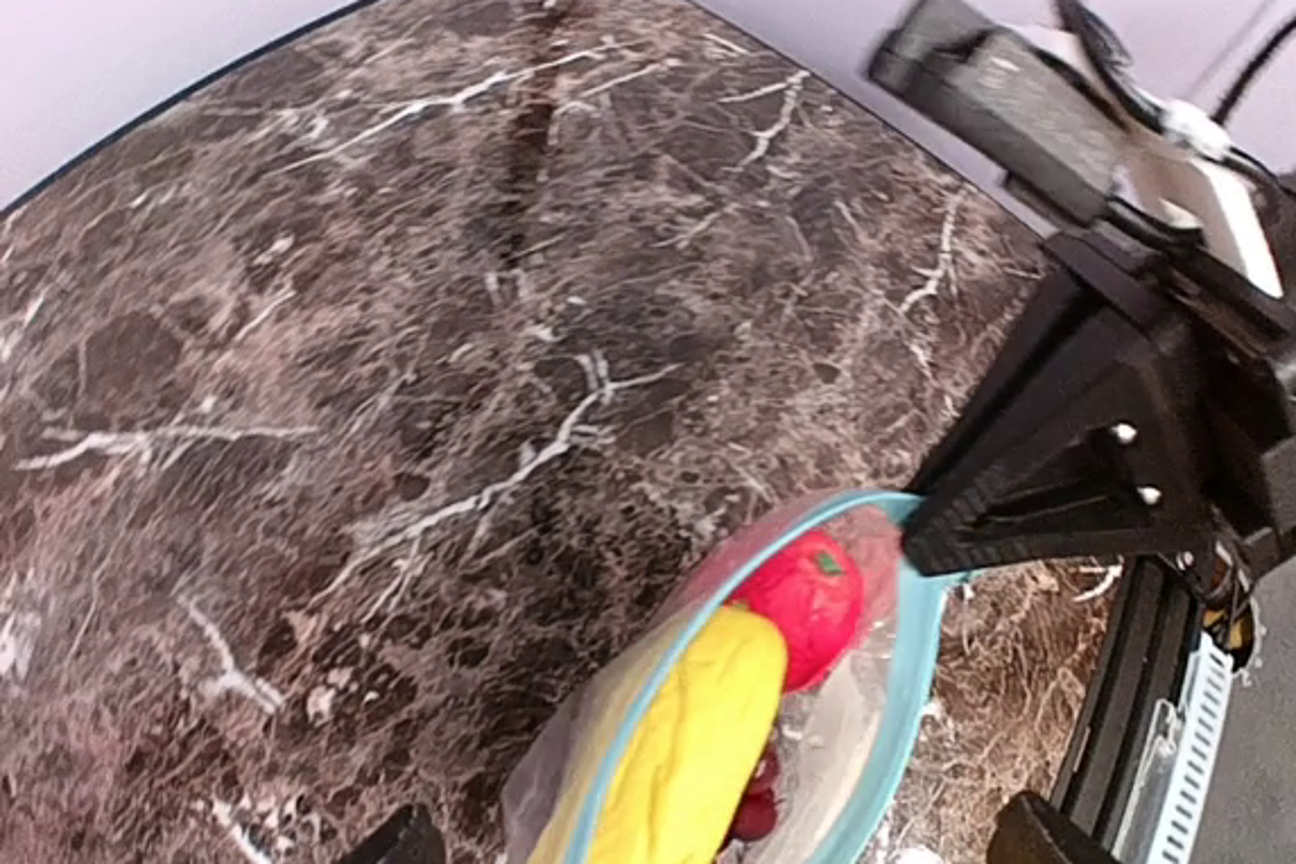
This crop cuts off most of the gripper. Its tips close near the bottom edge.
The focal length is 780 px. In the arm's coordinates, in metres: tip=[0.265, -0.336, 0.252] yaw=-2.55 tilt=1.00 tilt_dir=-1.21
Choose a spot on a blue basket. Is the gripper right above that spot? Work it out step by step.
Blue basket: pixel (921, 595)
Going straight down, the gripper lands at: (580, 850)
Offset right in the picture ≈ 0.082 m
Offset up in the picture ≈ 0.067 m
Picture right, in the arm's axes = (cos(yaw), sin(yaw)) = (cos(-2.55), sin(-2.55)) = (-0.830, -0.558)
Picture up, in the arm's axes = (-sin(yaw), cos(yaw)) = (0.558, -0.830)
Move = offset right × picture right + offset up × picture up = 0.082 × (-0.830, -0.558) + 0.067 × (0.558, -0.830) = (-0.031, -0.101) m
Goal = tip + move = (0.265, -0.336) + (-0.031, -0.101) = (0.234, -0.437) m
Distance to move = √((-0.031)² + (-0.101)²) = 0.106 m
Lined up (within 0.02 m)? 0.106 ≥ 0.02, so no
